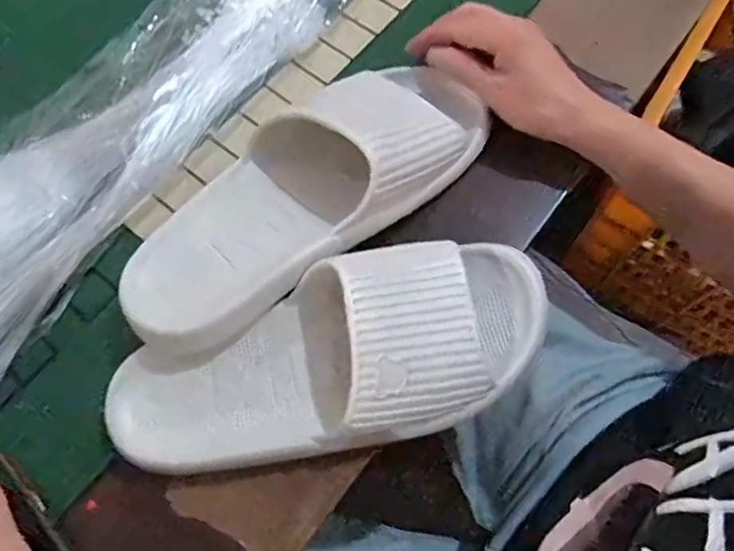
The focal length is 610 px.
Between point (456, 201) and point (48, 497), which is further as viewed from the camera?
point (456, 201)

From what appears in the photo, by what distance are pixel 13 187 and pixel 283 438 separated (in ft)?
0.898

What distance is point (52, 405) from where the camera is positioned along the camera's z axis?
1.309ft

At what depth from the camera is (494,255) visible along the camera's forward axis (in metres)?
0.397

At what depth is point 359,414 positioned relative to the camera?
0.342 m

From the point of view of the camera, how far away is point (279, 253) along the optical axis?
1.279ft

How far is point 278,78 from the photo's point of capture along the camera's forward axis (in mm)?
481

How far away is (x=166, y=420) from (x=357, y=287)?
0.144 metres

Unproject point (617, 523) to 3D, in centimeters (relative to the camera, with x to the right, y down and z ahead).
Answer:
(12.6, 12.5, 30.5)

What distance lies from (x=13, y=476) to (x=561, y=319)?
1.323 feet

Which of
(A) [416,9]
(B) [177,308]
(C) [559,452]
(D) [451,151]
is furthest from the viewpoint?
(A) [416,9]

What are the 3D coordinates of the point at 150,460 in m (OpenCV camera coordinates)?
(-0.128, 0.109, 0.358)

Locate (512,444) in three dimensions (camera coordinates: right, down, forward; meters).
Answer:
(0.120, 0.139, 0.499)

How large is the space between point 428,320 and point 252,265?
119mm

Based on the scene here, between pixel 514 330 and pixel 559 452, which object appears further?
pixel 559 452

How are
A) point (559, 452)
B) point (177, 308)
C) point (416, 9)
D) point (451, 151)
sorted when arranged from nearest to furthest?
point (177, 308)
point (451, 151)
point (559, 452)
point (416, 9)

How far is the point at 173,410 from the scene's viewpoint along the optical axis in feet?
1.217

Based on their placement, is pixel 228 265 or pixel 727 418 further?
pixel 727 418

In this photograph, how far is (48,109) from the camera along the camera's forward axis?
0.461 meters

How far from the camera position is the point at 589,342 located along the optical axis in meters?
0.482

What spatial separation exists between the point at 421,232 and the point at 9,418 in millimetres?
319

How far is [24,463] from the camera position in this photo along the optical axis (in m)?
0.377

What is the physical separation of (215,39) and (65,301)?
0.741 feet
